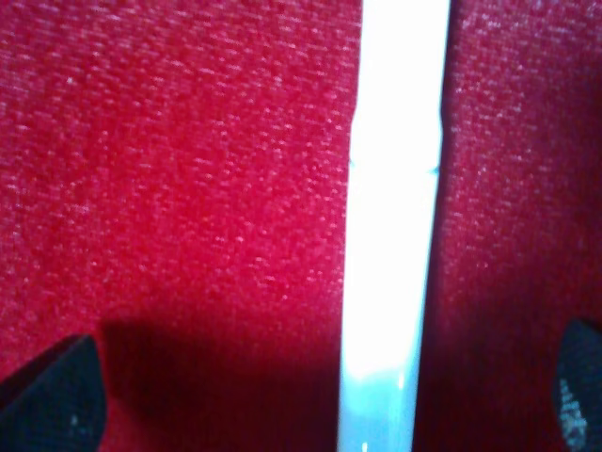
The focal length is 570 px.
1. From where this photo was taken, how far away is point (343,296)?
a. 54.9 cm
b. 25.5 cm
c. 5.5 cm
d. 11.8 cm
d
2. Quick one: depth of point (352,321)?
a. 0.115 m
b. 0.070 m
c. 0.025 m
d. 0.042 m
a
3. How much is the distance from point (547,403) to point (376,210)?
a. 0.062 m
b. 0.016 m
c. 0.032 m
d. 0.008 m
a
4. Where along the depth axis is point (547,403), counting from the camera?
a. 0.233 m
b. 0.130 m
b
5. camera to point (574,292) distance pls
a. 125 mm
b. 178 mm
a
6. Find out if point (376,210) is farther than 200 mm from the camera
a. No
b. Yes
a
